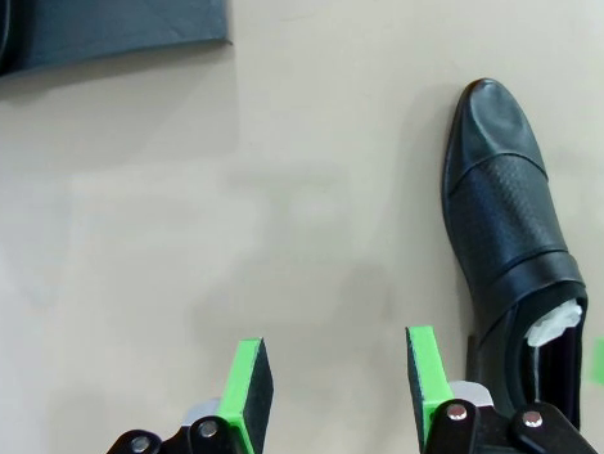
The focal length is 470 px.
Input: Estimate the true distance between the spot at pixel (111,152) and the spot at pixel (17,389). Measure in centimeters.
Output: 20.8 cm or so.
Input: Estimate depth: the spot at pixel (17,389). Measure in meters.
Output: Roughly 0.317 m.
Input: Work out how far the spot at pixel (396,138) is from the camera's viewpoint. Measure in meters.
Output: I'd estimate 0.343 m.
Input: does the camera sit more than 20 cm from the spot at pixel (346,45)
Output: Yep
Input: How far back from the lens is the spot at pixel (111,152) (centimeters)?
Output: 32.3 cm or so.
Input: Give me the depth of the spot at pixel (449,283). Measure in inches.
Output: Looks like 13.7 in.
